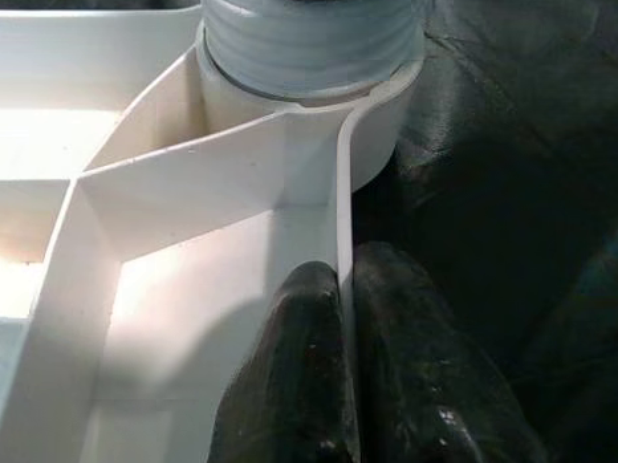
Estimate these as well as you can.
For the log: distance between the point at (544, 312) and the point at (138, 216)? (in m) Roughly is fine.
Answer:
approximately 0.10 metres
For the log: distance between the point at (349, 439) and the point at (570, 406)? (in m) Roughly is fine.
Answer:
approximately 0.08 metres
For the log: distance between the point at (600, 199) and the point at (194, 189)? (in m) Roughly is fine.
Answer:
approximately 0.11 metres
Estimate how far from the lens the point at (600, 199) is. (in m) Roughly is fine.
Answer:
approximately 0.15 metres
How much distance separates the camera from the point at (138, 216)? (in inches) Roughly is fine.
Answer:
approximately 5 inches
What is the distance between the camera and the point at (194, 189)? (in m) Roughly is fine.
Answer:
approximately 0.13 metres
